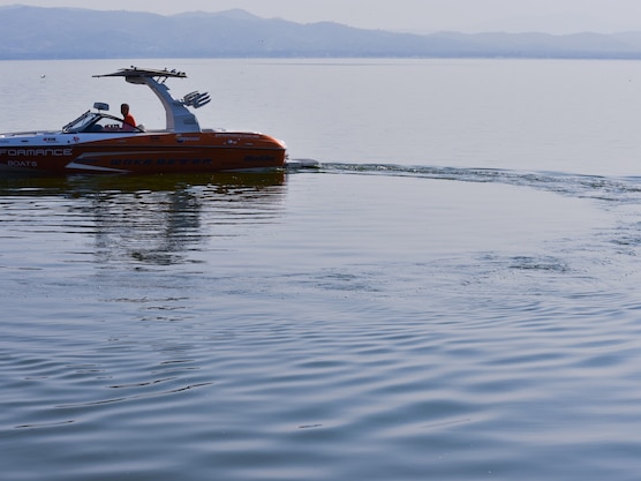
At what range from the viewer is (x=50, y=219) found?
23.2 metres

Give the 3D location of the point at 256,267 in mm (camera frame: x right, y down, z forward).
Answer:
(-1031, 427, 17526)

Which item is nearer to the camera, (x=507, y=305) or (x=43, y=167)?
(x=507, y=305)

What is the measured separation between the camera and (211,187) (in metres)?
29.4

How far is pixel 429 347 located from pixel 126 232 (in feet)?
36.9

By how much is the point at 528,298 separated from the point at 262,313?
371 cm

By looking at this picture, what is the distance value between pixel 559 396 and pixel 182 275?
26.5 ft

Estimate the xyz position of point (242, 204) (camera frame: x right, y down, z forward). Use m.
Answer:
(-1.88, -0.86, 26.27)

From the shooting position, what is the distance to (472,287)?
15645 millimetres

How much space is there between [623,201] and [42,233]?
13.9 meters

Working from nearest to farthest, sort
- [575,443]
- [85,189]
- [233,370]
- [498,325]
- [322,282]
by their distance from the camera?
[575,443] < [233,370] < [498,325] < [322,282] < [85,189]

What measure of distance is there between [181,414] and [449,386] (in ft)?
8.21

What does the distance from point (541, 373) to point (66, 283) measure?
7949 millimetres

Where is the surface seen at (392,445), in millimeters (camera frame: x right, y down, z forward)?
(552, 1571, 8331)

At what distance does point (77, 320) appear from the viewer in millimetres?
13133

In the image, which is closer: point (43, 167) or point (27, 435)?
point (27, 435)

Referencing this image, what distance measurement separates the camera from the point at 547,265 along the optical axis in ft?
57.7

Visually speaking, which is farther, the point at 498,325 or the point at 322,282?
the point at 322,282

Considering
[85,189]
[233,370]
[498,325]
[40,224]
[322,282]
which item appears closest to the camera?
[233,370]

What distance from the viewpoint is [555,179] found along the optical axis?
104 feet

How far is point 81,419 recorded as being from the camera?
29.4 ft

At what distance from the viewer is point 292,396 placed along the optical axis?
9647 mm

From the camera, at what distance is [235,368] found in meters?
10.6
